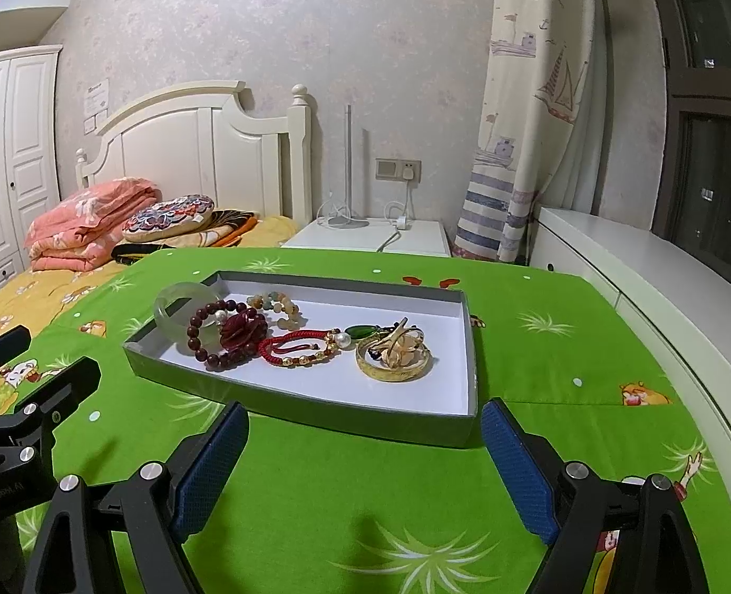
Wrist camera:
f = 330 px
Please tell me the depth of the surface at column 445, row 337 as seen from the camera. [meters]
~0.300 m
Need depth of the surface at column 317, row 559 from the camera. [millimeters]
~125 mm
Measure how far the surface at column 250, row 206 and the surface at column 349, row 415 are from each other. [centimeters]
~131.5 cm
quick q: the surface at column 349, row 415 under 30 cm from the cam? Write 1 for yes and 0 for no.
1
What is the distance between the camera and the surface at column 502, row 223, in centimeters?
~88.8 cm
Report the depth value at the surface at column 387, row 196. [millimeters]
~1258 mm
